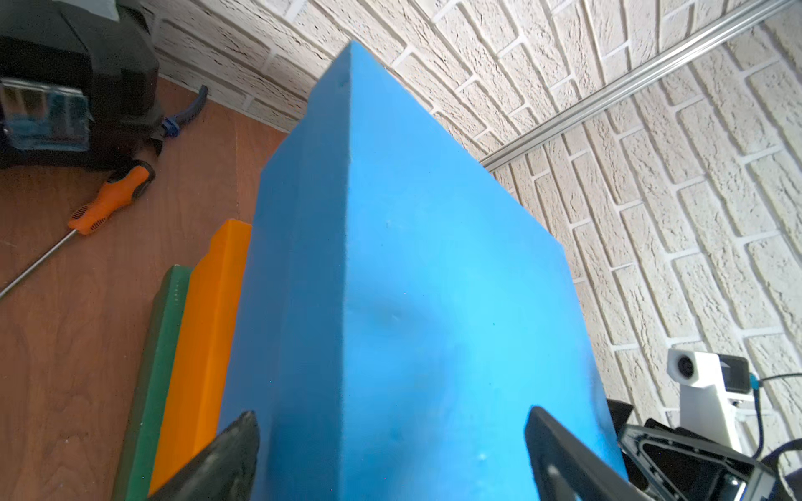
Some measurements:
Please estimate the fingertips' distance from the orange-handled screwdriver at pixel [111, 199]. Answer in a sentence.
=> From the fingertips, the distance to the orange-handled screwdriver at pixel [111, 199] comes to 39.7 cm.
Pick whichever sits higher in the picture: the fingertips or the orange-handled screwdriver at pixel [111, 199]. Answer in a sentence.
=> The orange-handled screwdriver at pixel [111, 199] is higher in the picture.
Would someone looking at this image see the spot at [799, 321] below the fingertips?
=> No.
